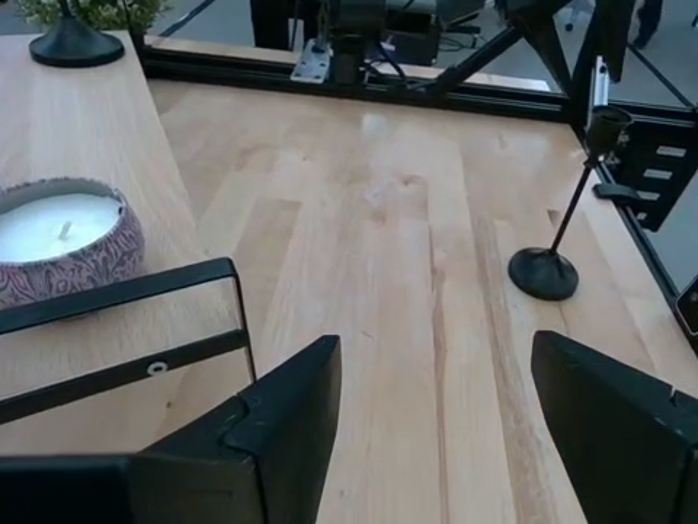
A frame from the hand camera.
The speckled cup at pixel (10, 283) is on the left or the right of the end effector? Left.
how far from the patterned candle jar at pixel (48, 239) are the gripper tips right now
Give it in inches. Approx. 6.5 inches.
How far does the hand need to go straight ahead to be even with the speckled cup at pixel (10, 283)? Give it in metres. Approx. 0.058 metres.
